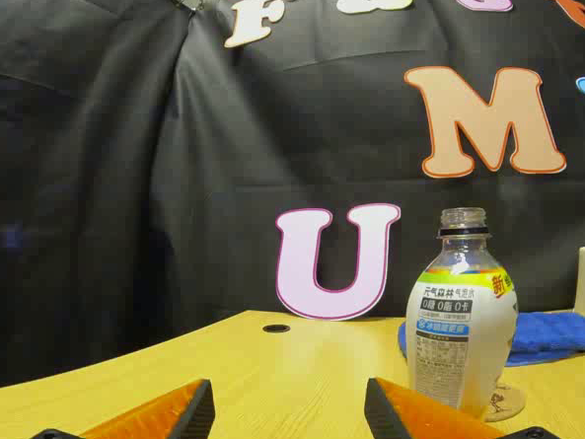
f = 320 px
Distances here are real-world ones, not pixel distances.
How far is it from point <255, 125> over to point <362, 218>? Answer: Approximately 41.7 cm.
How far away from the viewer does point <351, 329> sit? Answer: Approximately 60.5 cm.
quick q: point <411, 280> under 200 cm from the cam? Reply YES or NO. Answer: YES.
